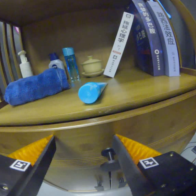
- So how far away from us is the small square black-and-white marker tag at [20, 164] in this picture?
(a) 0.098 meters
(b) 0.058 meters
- (b)
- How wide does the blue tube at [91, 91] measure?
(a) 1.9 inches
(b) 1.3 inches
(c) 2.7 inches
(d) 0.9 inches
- (b)
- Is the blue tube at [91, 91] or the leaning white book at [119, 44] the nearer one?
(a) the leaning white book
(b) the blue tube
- (b)
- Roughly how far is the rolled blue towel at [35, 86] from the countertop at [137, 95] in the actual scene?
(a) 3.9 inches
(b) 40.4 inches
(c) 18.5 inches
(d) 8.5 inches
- (d)
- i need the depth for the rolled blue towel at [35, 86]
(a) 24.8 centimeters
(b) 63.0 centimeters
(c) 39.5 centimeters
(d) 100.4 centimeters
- (a)
